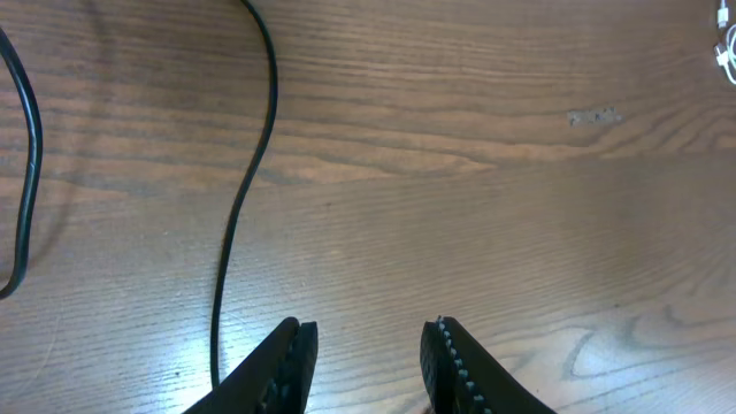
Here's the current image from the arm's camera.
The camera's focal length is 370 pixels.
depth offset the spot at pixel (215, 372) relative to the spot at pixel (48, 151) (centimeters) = 3.5
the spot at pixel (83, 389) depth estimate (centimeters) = 21.8
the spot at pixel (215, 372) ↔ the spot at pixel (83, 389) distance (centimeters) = 7.2
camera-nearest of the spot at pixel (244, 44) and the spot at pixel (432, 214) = spot at pixel (244, 44)
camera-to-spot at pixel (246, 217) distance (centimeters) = 25.5
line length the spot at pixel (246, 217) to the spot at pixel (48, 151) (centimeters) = 11.6
